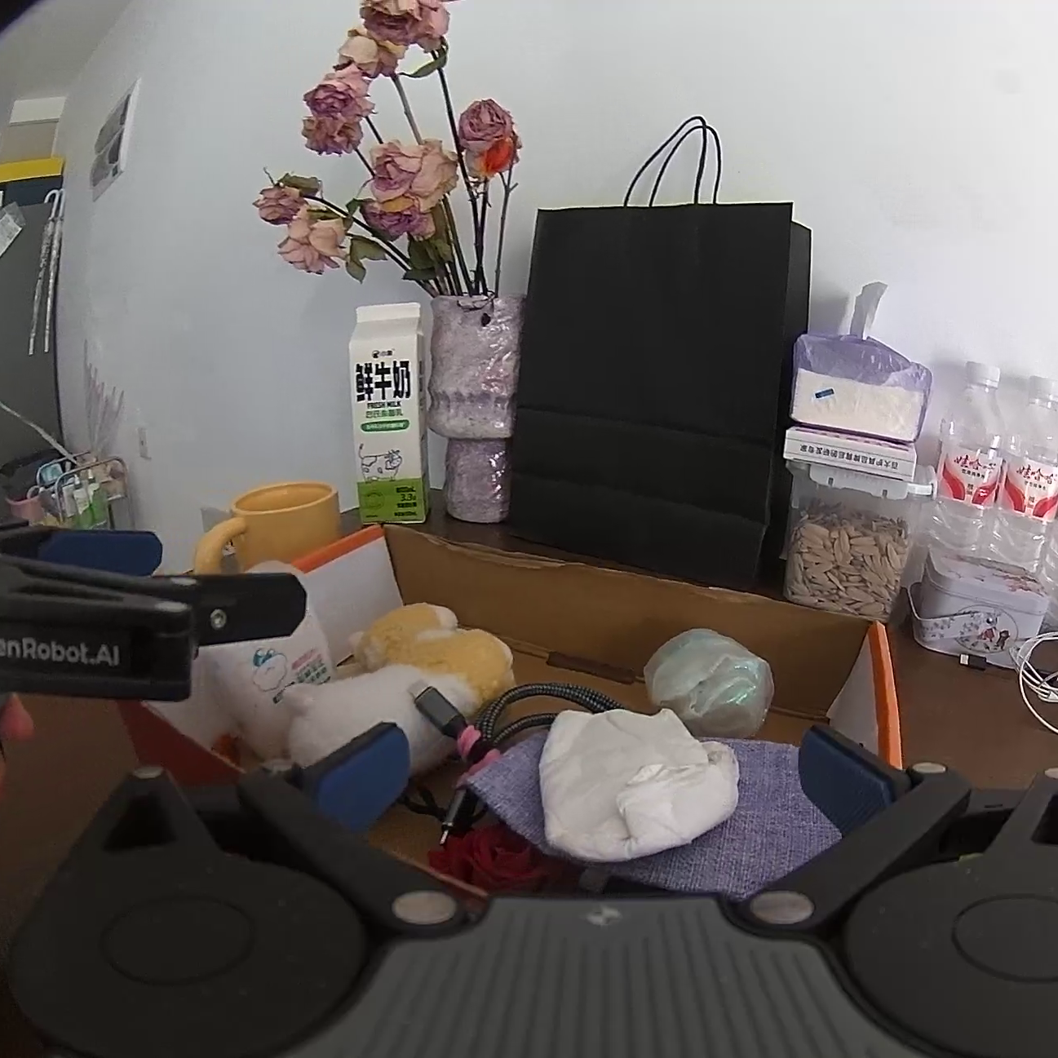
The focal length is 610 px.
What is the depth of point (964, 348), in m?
0.445
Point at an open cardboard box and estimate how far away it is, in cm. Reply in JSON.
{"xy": [605, 606], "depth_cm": 35.8}
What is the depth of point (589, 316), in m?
0.502
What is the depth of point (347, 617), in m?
0.364
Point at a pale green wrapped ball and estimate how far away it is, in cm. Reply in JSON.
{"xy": [707, 675], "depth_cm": 28.1}
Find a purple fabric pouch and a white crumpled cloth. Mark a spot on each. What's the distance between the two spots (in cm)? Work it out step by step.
Purple fabric pouch: pixel (760, 802), depth: about 22.2 cm
White crumpled cloth: pixel (634, 785), depth: about 20.0 cm
Difference in the image plane: about 5.3 cm
Depth difference = 22.2 - 20.0 = 2.2 cm
Distance = sqrt(difference in the image plane^2 + depth difference^2) = sqrt(5.3^2 + 2.2^2) = 5.7 cm
